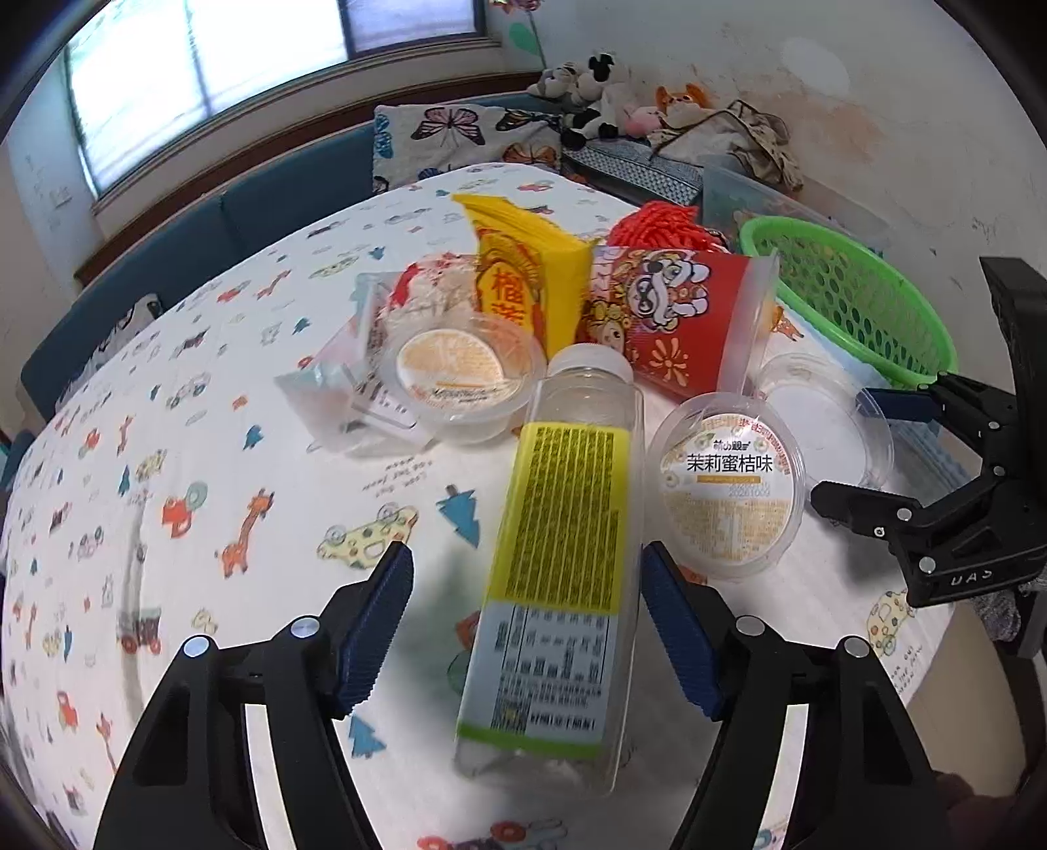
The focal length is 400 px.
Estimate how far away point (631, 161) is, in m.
0.926
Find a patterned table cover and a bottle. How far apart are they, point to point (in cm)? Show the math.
Patterned table cover: at (223, 467), depth ≈ 19.9 cm
Bottle: at (550, 665), depth ≈ 8.8 cm
Difference in the image plane ≈ 19.6 cm
Depth difference = 19.9 - 8.8 = 11.1 cm
Distance = sqrt(difference in the image plane^2 + depth difference^2) = sqrt(19.6^2 + 11.1^2) = 22.5 cm
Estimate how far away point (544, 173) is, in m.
0.433
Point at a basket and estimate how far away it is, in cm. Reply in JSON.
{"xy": [837, 284], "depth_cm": 36.4}
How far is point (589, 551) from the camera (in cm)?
10.5
